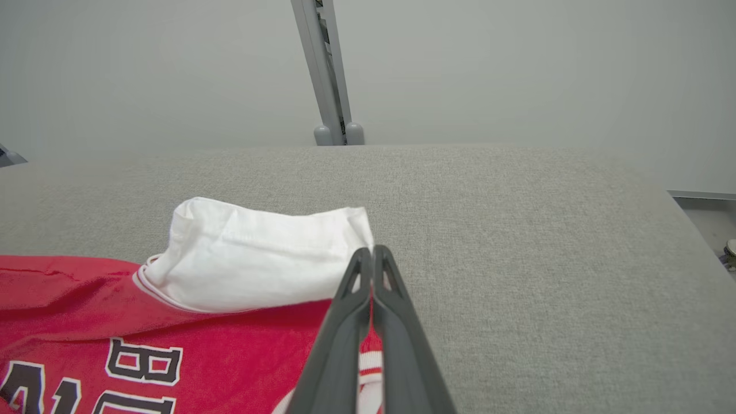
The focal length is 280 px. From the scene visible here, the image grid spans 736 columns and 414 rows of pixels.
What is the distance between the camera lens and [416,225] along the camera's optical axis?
257mm

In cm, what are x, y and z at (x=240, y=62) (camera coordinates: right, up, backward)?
(-21.2, 24.4, -47.6)

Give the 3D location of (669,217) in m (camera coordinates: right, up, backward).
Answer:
(0.283, -0.011, -0.249)

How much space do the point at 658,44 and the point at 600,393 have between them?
554 mm

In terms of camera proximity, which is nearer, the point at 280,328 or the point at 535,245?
the point at 280,328

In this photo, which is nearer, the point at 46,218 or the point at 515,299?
the point at 515,299

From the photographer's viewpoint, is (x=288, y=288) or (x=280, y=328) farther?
(x=280, y=328)

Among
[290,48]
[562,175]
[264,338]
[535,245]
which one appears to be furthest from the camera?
[290,48]

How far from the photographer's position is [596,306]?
0.645 ft

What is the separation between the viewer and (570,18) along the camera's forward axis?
0.406 m

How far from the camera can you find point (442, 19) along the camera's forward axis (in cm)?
41.6

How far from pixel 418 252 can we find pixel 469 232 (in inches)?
2.01

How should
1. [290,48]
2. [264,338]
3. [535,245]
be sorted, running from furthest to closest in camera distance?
1. [290,48]
2. [535,245]
3. [264,338]

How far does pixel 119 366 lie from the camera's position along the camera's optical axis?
0.179 meters

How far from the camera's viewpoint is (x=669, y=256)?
0.221 meters

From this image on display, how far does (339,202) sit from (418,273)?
0.357 feet

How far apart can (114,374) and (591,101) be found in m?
0.719

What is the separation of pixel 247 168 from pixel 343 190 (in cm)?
13.5

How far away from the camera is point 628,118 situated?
0.509 meters

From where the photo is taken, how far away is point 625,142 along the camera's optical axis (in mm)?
542

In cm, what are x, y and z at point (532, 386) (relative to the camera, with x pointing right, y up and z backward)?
(10.1, -10.9, -16.6)

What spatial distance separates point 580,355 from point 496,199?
144 mm

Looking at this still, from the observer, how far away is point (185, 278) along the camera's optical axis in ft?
0.438
